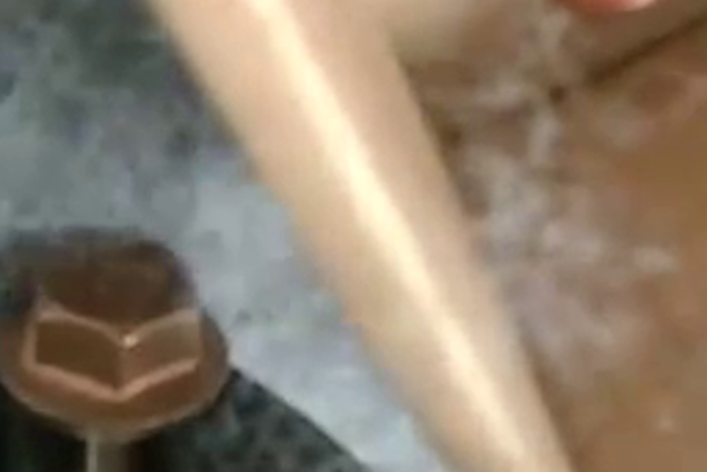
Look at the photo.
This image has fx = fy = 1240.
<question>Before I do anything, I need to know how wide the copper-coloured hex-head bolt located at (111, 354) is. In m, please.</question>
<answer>0.018 metres</answer>
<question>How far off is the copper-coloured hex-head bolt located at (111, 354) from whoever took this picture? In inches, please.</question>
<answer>4.0 inches</answer>
